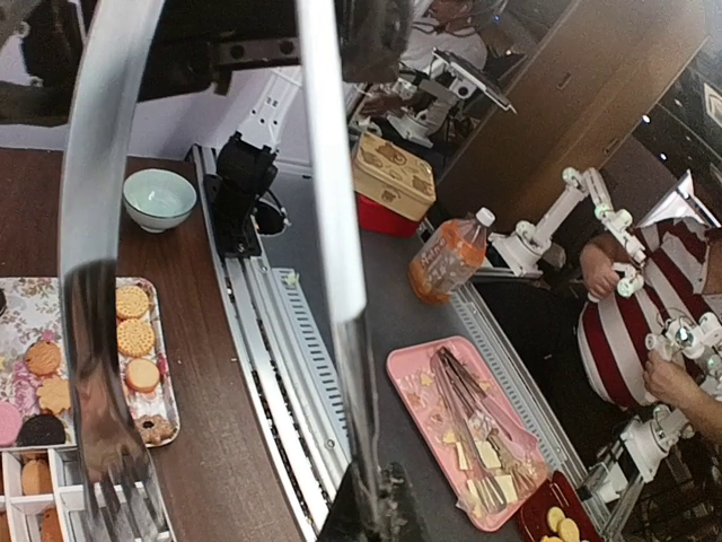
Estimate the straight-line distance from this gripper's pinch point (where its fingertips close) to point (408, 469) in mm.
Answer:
406

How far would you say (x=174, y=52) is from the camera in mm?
108

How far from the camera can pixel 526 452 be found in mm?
535

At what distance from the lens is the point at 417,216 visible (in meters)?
0.757

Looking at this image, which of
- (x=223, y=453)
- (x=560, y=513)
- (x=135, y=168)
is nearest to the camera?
(x=223, y=453)

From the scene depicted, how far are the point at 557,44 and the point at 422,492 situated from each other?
2.905m

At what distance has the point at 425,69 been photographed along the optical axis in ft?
2.359

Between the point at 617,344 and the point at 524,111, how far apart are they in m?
2.205

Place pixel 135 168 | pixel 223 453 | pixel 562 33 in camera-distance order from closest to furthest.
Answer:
pixel 223 453, pixel 135 168, pixel 562 33

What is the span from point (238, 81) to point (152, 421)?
23.55 inches

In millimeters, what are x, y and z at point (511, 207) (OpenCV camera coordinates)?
(1010, -541, 2584)

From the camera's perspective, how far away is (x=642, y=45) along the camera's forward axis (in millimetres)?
1686

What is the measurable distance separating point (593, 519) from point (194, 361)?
72.7cm

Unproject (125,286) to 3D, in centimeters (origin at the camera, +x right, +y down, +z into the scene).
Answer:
(-29.9, 0.5, 39.9)

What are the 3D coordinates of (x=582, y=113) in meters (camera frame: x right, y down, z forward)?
(1.409, -1.124, 2.103)

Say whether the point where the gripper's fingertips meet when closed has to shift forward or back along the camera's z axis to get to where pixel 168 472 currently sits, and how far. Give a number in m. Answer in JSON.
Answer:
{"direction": "forward", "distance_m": 0.214}

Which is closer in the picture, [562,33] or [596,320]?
[596,320]

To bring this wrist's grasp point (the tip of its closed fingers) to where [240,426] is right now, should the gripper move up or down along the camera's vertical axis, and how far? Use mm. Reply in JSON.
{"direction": "down", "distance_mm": 106}

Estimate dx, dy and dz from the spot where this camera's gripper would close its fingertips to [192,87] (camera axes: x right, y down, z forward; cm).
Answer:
(-6.8, -12.5, 2.5)

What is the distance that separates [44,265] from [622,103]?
2928 millimetres

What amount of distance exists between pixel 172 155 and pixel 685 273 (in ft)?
3.894

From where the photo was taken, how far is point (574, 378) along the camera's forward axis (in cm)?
84.3

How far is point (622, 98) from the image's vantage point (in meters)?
1.970

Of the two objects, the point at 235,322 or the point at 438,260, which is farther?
the point at 438,260

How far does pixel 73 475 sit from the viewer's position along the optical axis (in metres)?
0.244

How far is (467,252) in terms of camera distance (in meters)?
0.631
